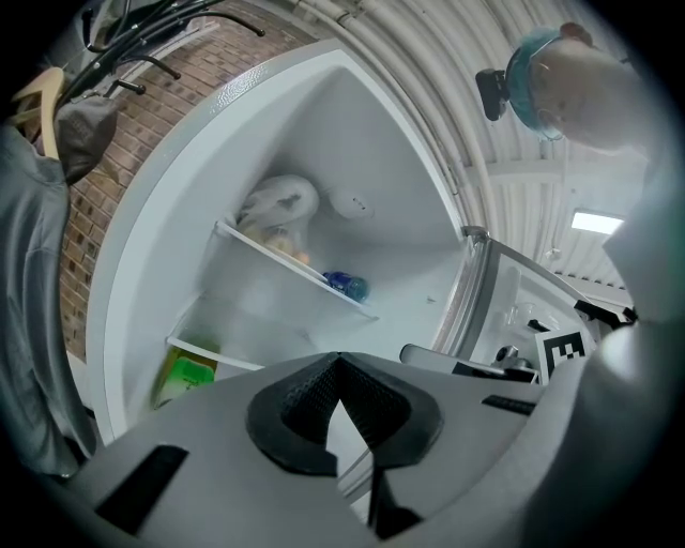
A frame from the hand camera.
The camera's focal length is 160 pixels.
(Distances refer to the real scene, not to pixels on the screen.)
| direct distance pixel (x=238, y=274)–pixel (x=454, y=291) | 0.591 m |
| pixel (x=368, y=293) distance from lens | 0.491 m |
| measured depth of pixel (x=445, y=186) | 0.238 m |
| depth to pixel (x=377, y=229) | 0.447 m |
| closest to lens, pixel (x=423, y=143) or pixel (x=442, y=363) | pixel (x=442, y=363) |
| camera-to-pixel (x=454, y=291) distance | 0.313 m |
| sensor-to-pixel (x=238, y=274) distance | 0.457 m |
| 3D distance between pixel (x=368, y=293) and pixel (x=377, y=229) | 0.195 m |
